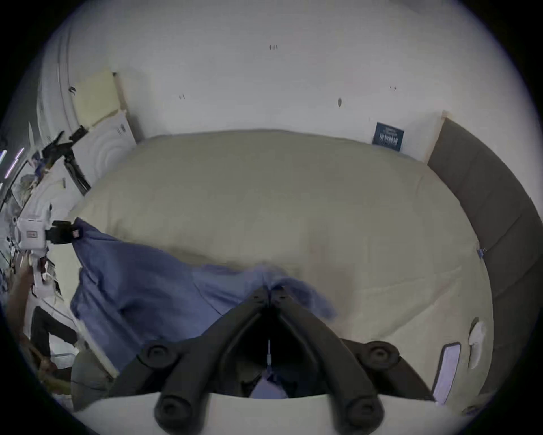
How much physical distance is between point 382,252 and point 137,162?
1.145 metres

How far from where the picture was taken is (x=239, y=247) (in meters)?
0.319

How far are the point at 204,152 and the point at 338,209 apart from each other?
1.992 feet

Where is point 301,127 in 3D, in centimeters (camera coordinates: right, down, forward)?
(16.7, -50.0, 78.9)

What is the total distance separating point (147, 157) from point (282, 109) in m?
0.807

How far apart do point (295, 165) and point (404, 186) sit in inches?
15.95

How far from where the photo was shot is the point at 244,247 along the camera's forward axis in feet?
1.047

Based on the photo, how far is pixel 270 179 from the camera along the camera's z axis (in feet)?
1.537

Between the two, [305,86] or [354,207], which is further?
[305,86]

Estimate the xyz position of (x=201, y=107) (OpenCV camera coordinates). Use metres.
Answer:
(-0.449, -0.708, 0.807)

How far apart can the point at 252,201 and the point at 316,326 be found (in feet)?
1.199

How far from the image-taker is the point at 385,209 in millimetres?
368

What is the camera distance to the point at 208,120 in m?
0.872

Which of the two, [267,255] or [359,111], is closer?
[267,255]

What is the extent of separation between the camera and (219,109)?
80.5cm

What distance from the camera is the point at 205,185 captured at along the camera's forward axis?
18.34 inches

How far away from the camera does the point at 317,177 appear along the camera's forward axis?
0.473m

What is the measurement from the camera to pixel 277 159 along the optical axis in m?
0.557

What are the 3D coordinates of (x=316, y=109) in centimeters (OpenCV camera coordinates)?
(23.2, -56.5, 69.5)

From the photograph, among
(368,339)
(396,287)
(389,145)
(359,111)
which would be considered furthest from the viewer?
(389,145)

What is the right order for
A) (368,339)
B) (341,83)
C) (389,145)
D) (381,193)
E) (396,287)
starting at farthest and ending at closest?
(389,145)
(341,83)
(381,193)
(396,287)
(368,339)

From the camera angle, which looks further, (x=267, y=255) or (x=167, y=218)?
(x=167, y=218)

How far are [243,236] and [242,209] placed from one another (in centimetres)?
8.0
